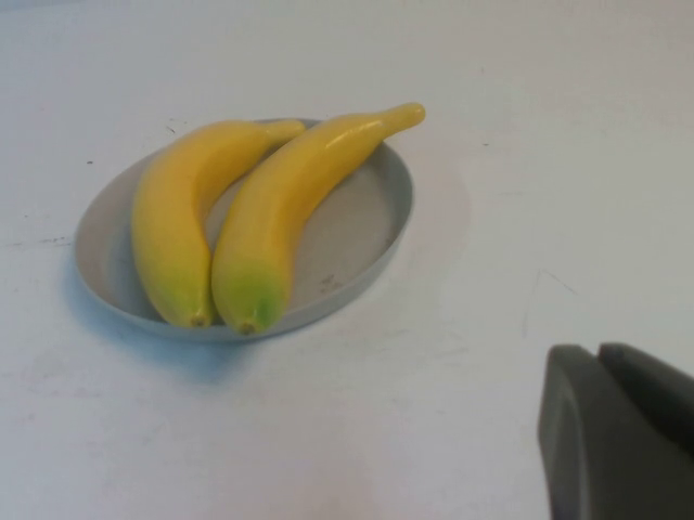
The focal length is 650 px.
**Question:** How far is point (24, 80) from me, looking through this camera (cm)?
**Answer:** 54.8 centimeters

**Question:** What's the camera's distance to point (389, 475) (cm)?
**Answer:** 24.6 centimeters

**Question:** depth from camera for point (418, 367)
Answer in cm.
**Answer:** 28.2 centimeters

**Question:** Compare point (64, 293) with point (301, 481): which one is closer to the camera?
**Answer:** point (301, 481)

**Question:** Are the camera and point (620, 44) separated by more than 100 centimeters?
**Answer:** no

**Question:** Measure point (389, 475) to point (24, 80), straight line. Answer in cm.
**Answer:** 47.4 centimeters

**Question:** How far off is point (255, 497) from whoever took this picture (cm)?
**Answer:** 24.5 centimeters

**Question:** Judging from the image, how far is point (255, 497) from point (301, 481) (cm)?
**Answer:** 1.8 centimeters

